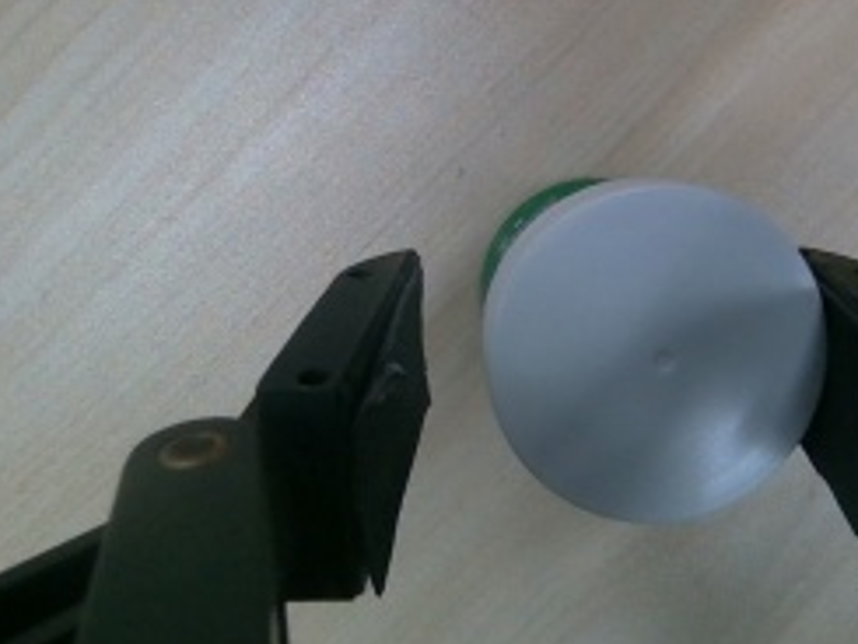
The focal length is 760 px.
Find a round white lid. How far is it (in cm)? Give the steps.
Location: (646, 348)
Endpoints: (654, 180), (654, 519)
Size in the image = 519 − 180 = 339 px
Actual size ≈ 4.0 cm
Distance = focal length × actual size ÷ size in the image = 760 × 4.0 ÷ 339 = 9.0 cm
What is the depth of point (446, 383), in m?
0.14
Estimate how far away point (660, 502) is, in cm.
9.1
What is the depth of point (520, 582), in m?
0.15
